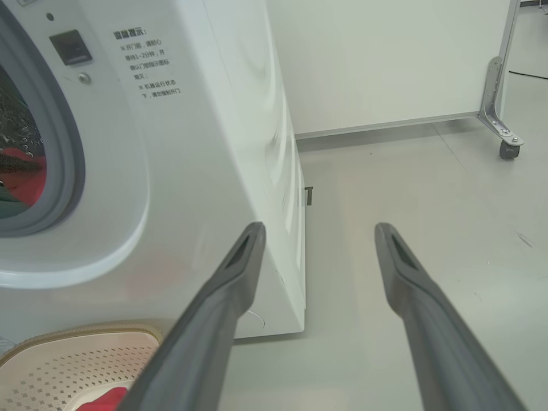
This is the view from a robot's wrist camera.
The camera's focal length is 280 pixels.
Identify whichever of the surface at (530, 119) and the surface at (311, 274) lies farther from the camera.
Answer:
The surface at (530, 119)
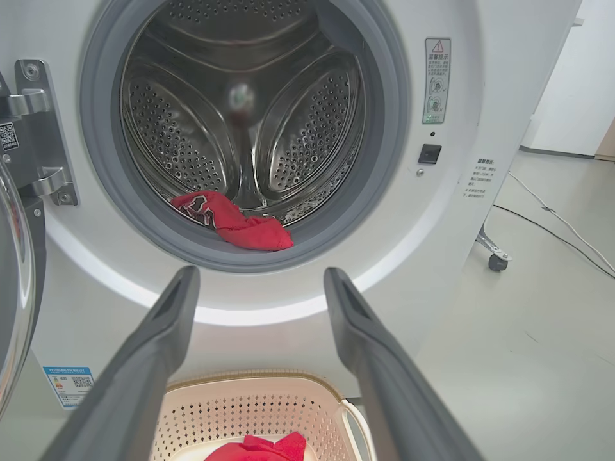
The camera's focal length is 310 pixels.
Identify whichever of the surface at (603, 442) and the surface at (390, 63) lies farther from the camera.
Answer:
The surface at (603, 442)
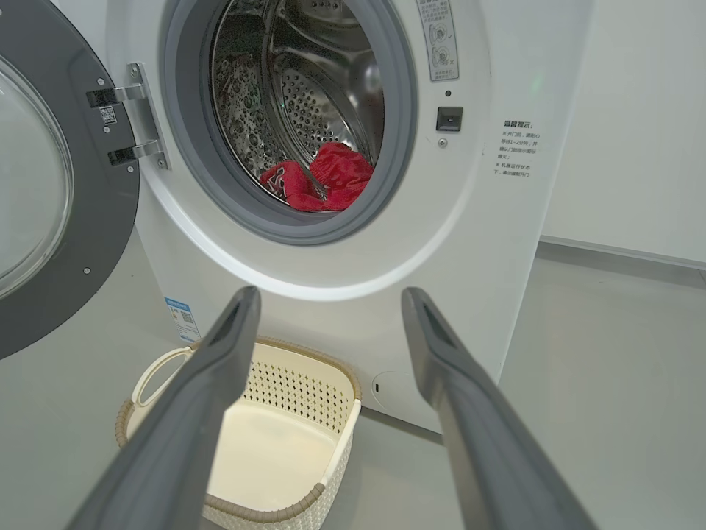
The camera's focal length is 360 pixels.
Identify whichever of the surface at (334, 341) and the perforated steel drum @ (301, 95) lies farther from the camera.
Answer:
The perforated steel drum @ (301, 95)
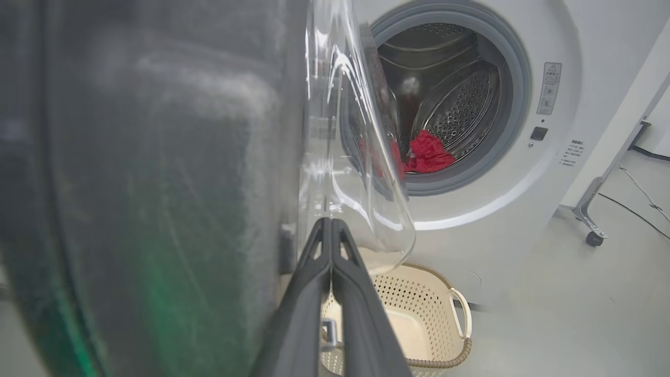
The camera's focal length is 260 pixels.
Identify whichever of the slanted grey frame leg @ (589, 196) and the surface at (503, 17) lies farther from the camera.
Answer:
The slanted grey frame leg @ (589, 196)
